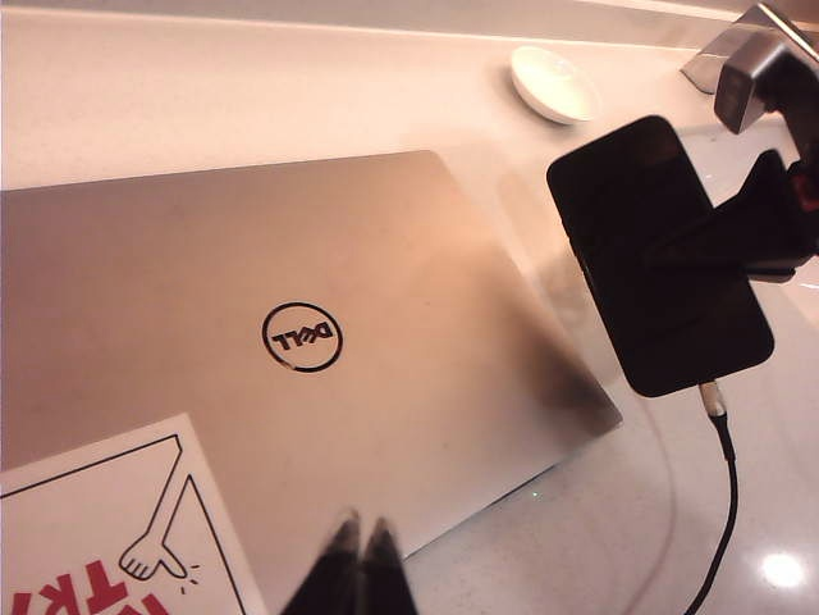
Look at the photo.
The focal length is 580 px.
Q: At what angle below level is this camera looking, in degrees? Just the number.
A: 48
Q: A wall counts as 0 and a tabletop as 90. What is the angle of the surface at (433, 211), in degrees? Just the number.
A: 90
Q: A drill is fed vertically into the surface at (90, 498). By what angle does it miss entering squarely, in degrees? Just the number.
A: 1
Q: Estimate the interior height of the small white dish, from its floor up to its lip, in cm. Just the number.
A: 1.4
